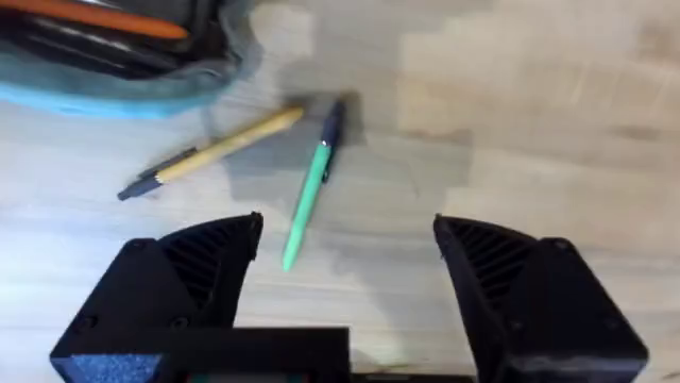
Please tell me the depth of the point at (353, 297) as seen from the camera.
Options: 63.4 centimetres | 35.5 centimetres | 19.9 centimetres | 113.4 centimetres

35.5 centimetres

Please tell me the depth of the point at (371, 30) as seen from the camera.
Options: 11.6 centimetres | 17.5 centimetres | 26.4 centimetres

26.4 centimetres

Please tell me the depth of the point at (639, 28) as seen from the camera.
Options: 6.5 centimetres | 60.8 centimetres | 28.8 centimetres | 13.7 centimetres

28.8 centimetres

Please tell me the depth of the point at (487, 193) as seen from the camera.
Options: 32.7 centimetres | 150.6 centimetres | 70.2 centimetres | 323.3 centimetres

32.7 centimetres

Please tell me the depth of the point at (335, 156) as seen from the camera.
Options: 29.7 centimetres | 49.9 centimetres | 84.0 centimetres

29.7 centimetres

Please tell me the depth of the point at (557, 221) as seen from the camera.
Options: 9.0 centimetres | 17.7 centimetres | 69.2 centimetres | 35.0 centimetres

35.0 centimetres

